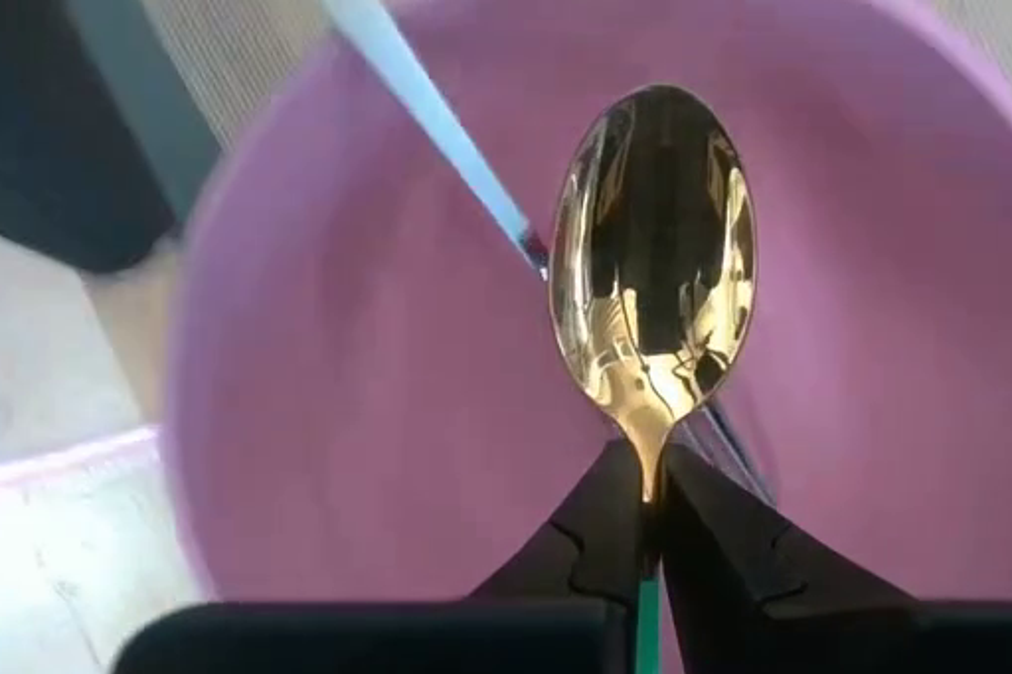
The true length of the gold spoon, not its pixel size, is three inches.
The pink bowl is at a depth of five inches.
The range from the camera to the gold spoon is four inches.
